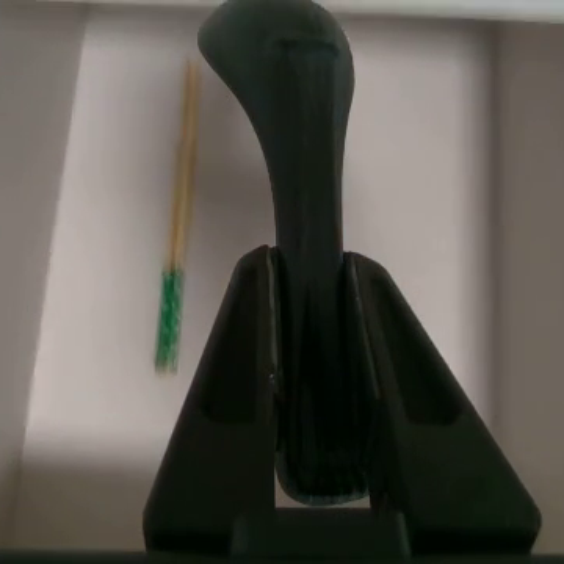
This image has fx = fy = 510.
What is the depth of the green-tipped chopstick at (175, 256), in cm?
39.1
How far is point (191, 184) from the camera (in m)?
0.385
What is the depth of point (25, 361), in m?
0.345
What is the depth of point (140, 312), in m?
0.371
